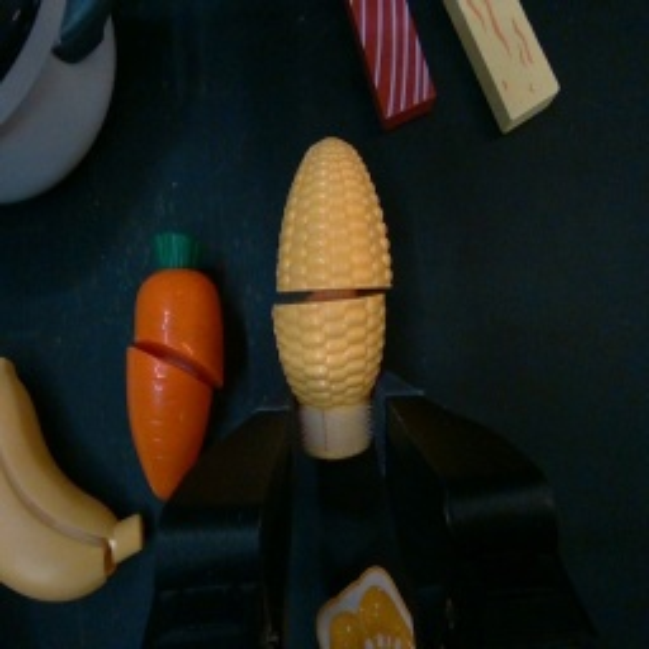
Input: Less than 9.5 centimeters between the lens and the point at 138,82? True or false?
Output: false
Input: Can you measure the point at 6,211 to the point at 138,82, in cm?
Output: 7.4
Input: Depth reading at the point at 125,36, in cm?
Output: 18.5
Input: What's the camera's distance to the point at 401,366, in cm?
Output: 16.8
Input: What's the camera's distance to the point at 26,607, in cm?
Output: 16.3
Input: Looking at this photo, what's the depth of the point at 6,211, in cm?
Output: 17.9
